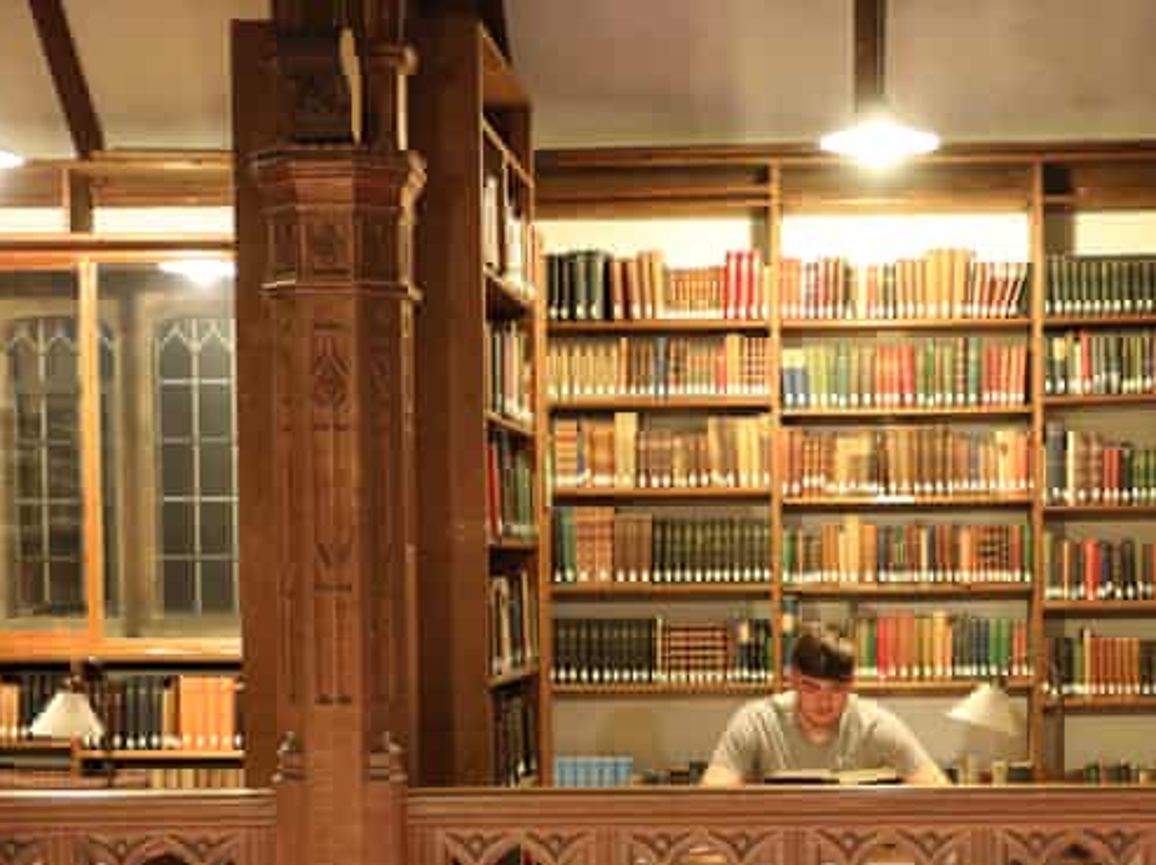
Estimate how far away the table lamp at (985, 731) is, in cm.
571.5
